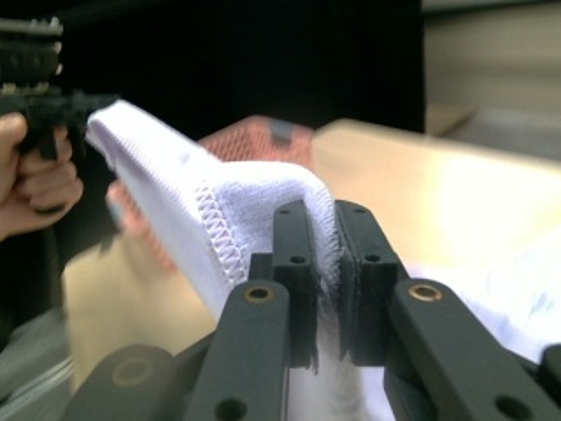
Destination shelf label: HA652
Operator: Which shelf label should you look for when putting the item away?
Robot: You should look for shelf label HA652.
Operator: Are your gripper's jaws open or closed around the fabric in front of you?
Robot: Closed
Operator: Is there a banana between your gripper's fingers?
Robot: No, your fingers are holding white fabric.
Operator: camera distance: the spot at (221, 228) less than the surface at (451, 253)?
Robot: Yes.
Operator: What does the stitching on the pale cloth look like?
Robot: A zigzag, criss-cross seam
